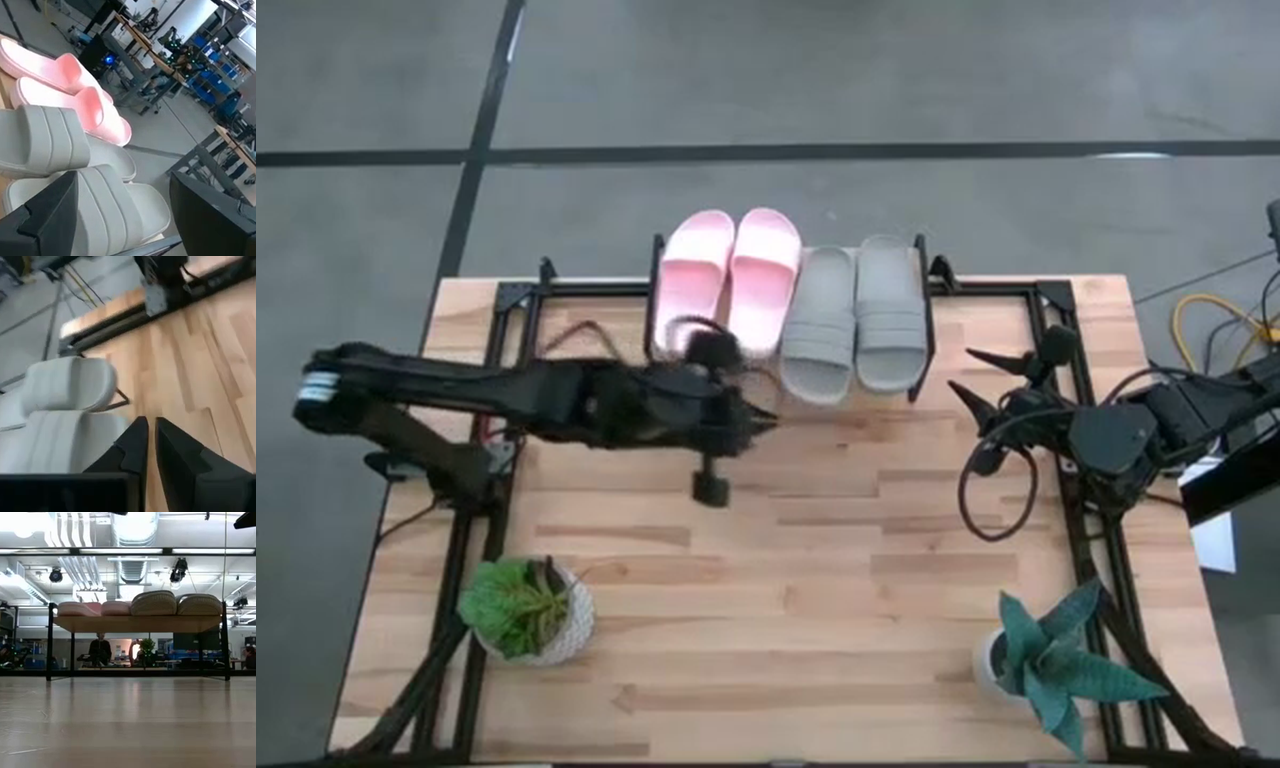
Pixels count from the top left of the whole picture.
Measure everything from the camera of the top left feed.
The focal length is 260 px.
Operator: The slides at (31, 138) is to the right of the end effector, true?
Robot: No.
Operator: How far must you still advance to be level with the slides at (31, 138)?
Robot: Around 159 millimeters forward.
